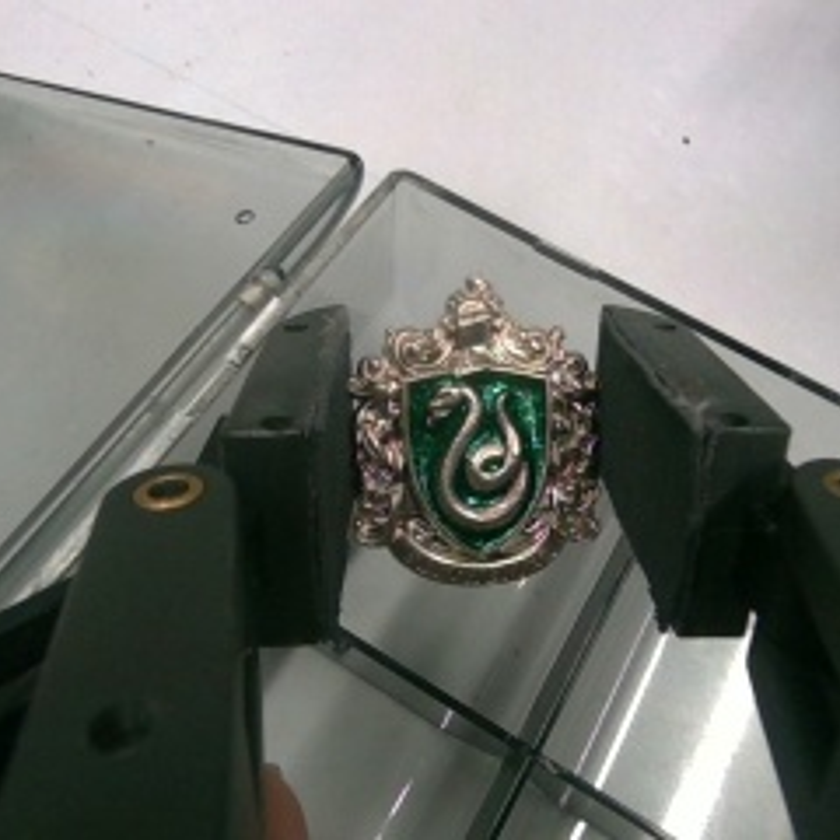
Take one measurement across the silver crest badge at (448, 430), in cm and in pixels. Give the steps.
Real size ≈ 2.9 cm
Endpoints: (359, 433), (594, 427)
Size in the image = sqrt((594 - 359)^2 + (433 - 427)^2) = 235 px
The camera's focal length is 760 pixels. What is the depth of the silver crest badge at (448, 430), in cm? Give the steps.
Depth = focal length * real size / size in the image = 760 * 2.9 / 235 = 9.4 cm
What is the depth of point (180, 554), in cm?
6.2
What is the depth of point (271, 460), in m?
0.07
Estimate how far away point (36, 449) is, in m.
0.14
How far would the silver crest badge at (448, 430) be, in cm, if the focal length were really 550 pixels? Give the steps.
Depth = focal length * real size / size in the image = 550 * 2.9 / 235 = 6.8 cm
